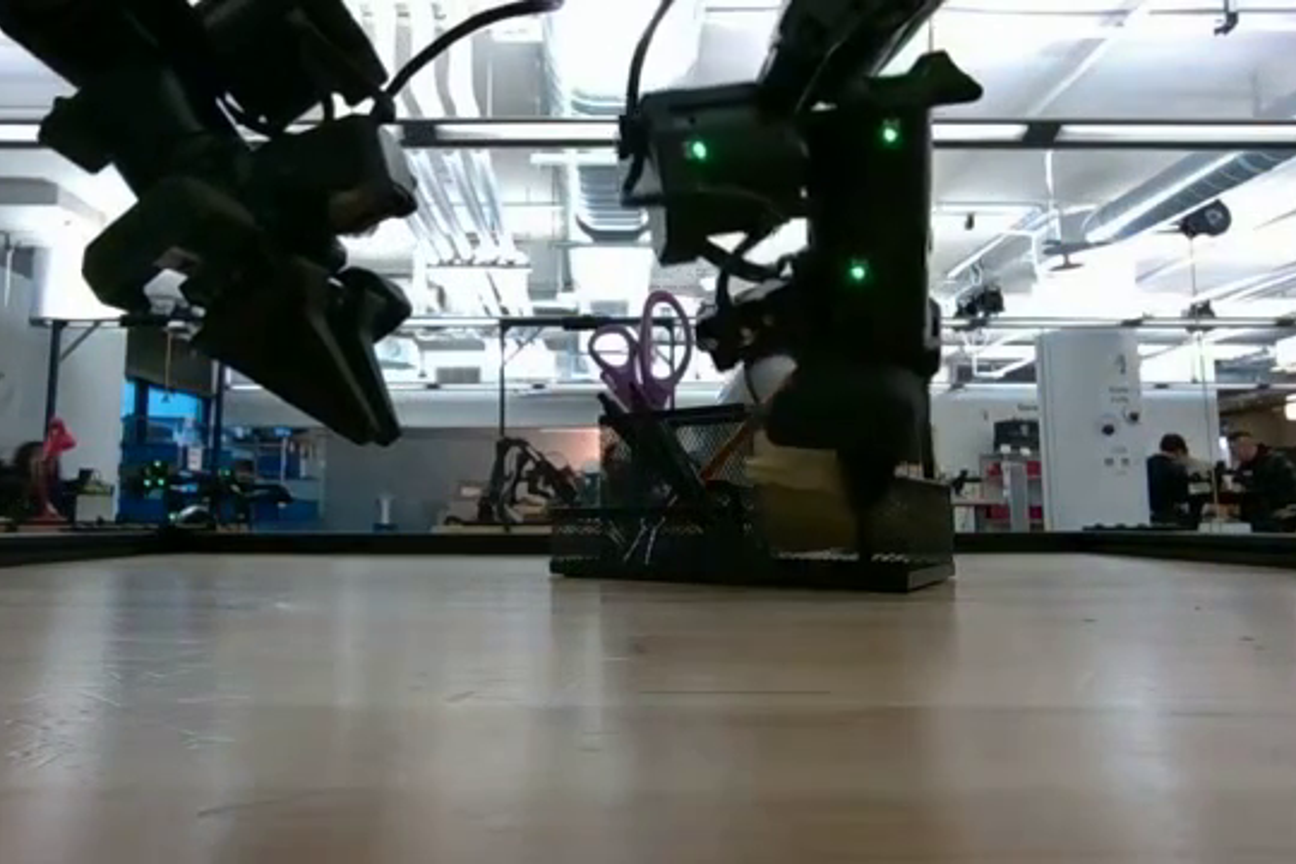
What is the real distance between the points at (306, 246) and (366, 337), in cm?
4.9
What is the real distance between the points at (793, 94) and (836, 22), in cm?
3.4
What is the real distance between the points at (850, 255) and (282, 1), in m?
0.280
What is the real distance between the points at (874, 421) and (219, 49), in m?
0.327
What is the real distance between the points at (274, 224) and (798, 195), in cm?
23.0
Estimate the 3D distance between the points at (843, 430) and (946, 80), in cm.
16.2
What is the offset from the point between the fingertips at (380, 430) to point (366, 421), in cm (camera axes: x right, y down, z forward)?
-0.2, -0.4, -1.4
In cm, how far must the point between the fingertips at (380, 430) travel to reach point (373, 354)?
4.6
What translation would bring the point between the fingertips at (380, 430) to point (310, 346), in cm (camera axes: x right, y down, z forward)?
-2.5, -3.6, -1.8
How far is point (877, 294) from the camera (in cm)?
35.6
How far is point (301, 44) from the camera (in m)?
0.357
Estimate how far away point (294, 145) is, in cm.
33.9
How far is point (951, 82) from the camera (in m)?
0.339
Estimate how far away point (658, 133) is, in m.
0.332
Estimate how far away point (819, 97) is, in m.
0.383
